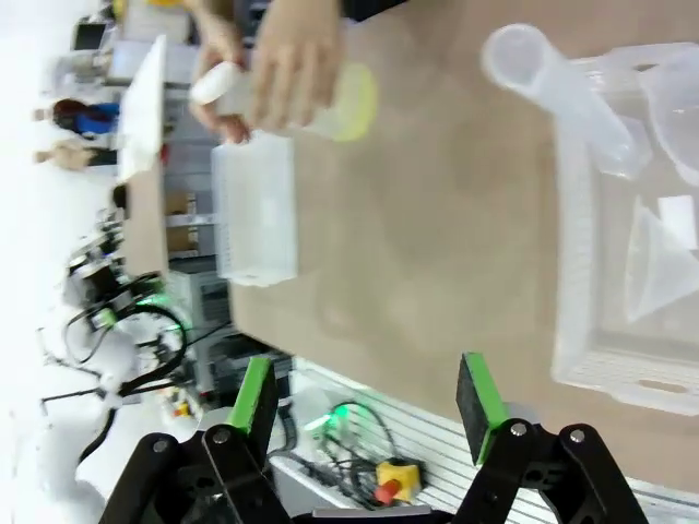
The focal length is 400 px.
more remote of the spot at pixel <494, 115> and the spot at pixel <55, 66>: The spot at pixel <55, 66>.
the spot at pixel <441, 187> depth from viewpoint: 48.6 cm.
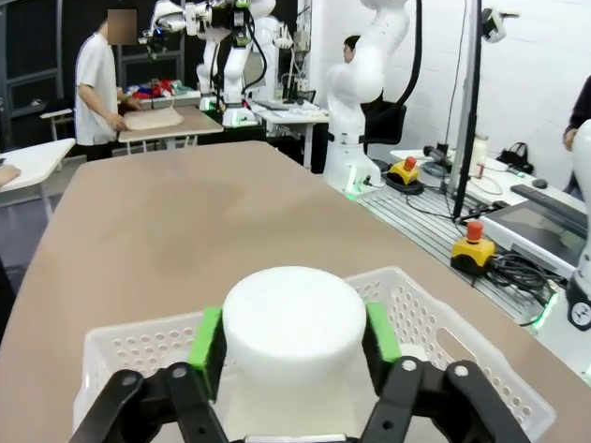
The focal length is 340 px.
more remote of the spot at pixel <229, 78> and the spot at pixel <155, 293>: The spot at pixel <229, 78>.
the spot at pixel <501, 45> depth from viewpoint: 210.2 cm.
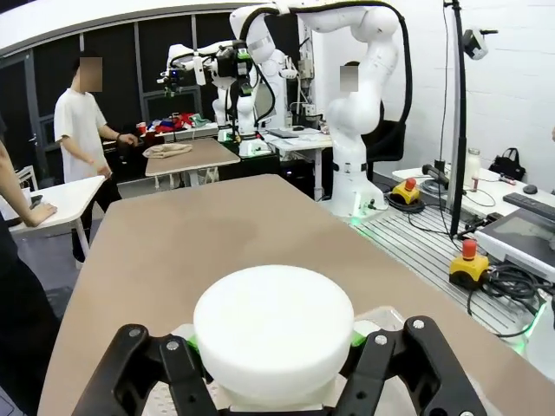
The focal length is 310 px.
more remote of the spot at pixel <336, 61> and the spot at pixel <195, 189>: The spot at pixel <336, 61>.
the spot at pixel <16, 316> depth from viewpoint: 64.2 cm.
